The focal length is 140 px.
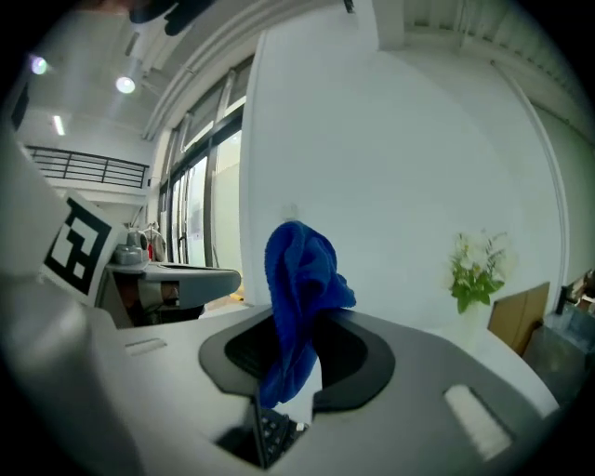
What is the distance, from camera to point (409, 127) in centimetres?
46.0

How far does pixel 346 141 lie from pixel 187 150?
2659mm

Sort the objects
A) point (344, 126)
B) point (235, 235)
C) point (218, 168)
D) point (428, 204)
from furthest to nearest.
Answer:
1. point (218, 168)
2. point (235, 235)
3. point (344, 126)
4. point (428, 204)

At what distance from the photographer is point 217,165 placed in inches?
61.44

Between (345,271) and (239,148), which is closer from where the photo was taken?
(345,271)

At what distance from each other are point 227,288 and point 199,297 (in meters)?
0.032

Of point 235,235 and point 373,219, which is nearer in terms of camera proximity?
point 373,219

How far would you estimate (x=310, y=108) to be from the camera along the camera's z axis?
667 millimetres

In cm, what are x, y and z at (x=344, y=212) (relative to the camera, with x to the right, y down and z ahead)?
(20.1, -10.0, 61.1)

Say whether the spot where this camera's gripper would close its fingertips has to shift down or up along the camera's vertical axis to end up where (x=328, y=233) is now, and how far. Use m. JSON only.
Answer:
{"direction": "up", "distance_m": 0.057}

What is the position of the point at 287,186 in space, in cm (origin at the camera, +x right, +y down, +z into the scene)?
(-6.4, -26.2, 73.5)

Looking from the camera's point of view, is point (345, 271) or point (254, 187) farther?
point (254, 187)

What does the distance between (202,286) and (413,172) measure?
29.51 inches

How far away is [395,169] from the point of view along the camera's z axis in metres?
0.509

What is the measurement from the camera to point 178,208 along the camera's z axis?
1.965 m

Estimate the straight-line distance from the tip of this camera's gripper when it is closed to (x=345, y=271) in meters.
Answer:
0.555

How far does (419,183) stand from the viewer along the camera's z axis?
467 mm

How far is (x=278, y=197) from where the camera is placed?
0.760m

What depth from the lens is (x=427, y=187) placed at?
0.453m

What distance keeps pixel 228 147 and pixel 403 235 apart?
77.72 inches

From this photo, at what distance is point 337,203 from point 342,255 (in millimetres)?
238

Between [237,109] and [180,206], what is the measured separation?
1.756m

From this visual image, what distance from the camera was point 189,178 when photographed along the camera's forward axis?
6.174 feet

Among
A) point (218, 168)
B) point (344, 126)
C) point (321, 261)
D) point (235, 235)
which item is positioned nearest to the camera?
point (321, 261)

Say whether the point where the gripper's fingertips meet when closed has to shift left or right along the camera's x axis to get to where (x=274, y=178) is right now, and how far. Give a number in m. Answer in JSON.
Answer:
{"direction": "left", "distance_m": 0.136}

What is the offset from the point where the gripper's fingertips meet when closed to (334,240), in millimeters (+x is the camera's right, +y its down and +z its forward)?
(165, -28, 525)

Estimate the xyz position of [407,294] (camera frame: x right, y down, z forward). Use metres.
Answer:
(0.457, 0.252, 0.483)
